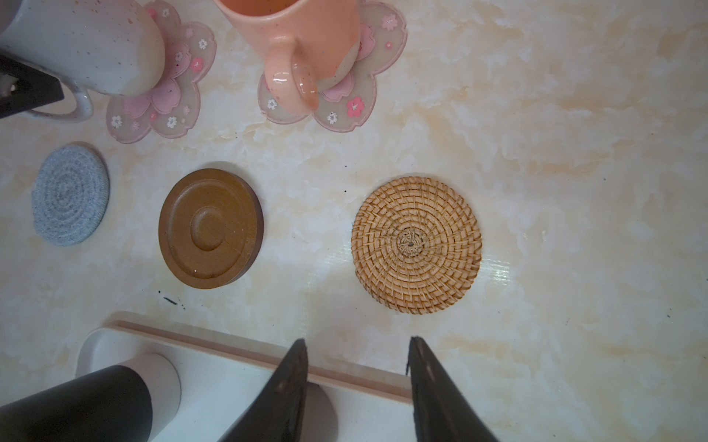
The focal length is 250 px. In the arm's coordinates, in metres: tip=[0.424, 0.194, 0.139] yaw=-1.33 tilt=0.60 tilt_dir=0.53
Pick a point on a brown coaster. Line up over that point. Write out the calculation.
Brown coaster: pixel (210, 232)
Going straight down, the gripper lands at: (381, 290)
Gap right in the picture: about -0.169 m
Gap up in the picture: about 0.048 m
Picture right, in the arm's axes = (cos(yaw), sin(yaw)) = (cos(-1.33), sin(-1.33)) = (0.238, -0.971)
Picture up, in the arm's axes = (-sin(yaw), cos(yaw)) = (0.971, 0.238)
Move = gap right * picture right + gap up * picture up = -0.169 * (0.238, -0.971) + 0.048 * (0.971, 0.238) = (0.006, 0.176) m
Goal = tip + move = (0.424, 0.194) + (0.006, 0.176) = (0.430, 0.370) m
Length of the move = sqrt(0.006^2 + 0.176^2) = 0.176 m
Lined up to begin with (within 0.02 m)? 0.176 >= 0.02, so no
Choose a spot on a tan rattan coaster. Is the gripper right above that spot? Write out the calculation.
Tan rattan coaster: pixel (416, 238)
Going straight down, the gripper lands at: (381, 290)
Gap right in the picture: about 0.030 m
Gap up in the picture: about 0.041 m
Picture right, in the arm's axes = (cos(yaw), sin(yaw)) = (cos(-1.33), sin(-1.33)) = (0.238, -0.971)
Picture up, in the arm's axes = (-sin(yaw), cos(yaw)) = (0.971, 0.238)
Move = gap right * picture right + gap up * picture up = 0.030 * (0.238, -0.971) + 0.041 * (0.971, 0.238) = (0.047, -0.019) m
Goal = tip + move = (0.424, 0.194) + (0.047, -0.019) = (0.471, 0.175) m
Length of the move = sqrt(0.047^2 + (-0.019)^2) = 0.051 m
Lined up (within 0.02 m)? 0.051 >= 0.02, so no
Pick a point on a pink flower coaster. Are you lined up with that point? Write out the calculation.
Pink flower coaster: pixel (166, 109)
Going straight down, the gripper lands at: (381, 290)
Gap right in the picture: about -0.233 m
Gap up in the picture: about 0.174 m
Picture right, in the arm's axes = (cos(yaw), sin(yaw)) = (cos(-1.33), sin(-1.33)) = (0.238, -0.971)
Picture up, in the arm's axes = (-sin(yaw), cos(yaw)) = (0.971, 0.238)
Move = gap right * picture right + gap up * picture up = -0.233 * (0.238, -0.971) + 0.174 * (0.971, 0.238) = (0.113, 0.268) m
Goal = tip + move = (0.424, 0.194) + (0.113, 0.268) = (0.537, 0.462) m
Length of the move = sqrt(0.113^2 + 0.268^2) = 0.291 m
Lined up (within 0.02 m)? 0.291 >= 0.02, so no
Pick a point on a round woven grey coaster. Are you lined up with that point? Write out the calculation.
Round woven grey coaster: pixel (70, 194)
Going straight down, the gripper lands at: (381, 290)
Gap right in the picture: about -0.351 m
Gap up in the picture: about 0.088 m
Picture right, in the arm's axes = (cos(yaw), sin(yaw)) = (cos(-1.33), sin(-1.33)) = (0.238, -0.971)
Picture up, in the arm's axes = (-sin(yaw), cos(yaw)) = (0.971, 0.238)
Move = gap right * picture right + gap up * picture up = -0.351 * (0.238, -0.971) + 0.088 * (0.971, 0.238) = (0.002, 0.362) m
Goal = tip + move = (0.424, 0.194) + (0.002, 0.362) = (0.426, 0.556) m
Length of the move = sqrt(0.002^2 + 0.362^2) = 0.362 m
Lined up (within 0.02 m)? 0.362 >= 0.02, so no
